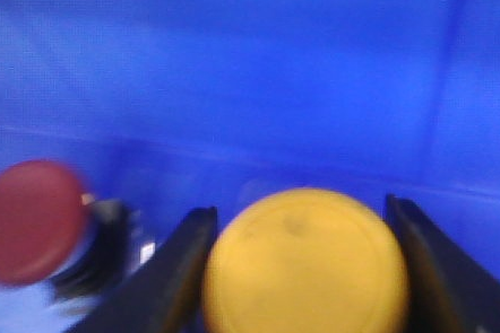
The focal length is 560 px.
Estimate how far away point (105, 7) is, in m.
0.173
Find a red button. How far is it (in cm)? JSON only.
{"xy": [28, 217], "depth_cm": 17.0}
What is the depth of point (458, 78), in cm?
16.6
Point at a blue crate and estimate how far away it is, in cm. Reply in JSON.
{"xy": [227, 22], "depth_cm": 16.6}
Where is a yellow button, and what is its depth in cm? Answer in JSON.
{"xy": [305, 277], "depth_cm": 9.0}
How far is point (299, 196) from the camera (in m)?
0.100
